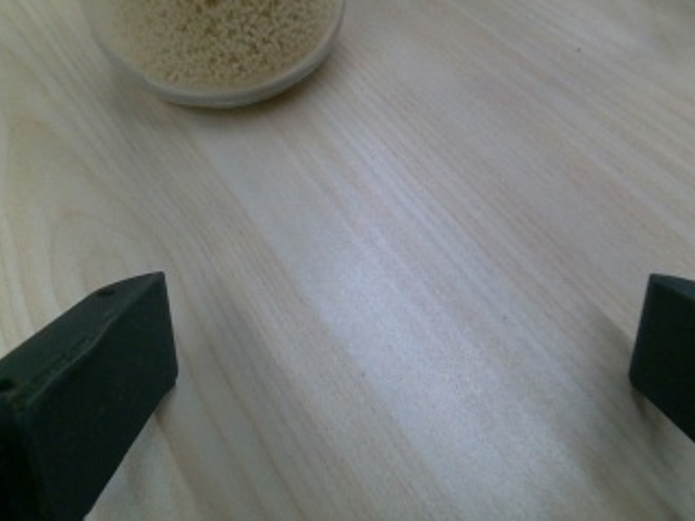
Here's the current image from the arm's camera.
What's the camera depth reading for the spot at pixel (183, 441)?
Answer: 0.121 m.
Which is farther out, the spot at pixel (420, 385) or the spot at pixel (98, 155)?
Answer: The spot at pixel (98, 155).
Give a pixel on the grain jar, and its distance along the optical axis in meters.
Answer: (220, 42), 0.152 m
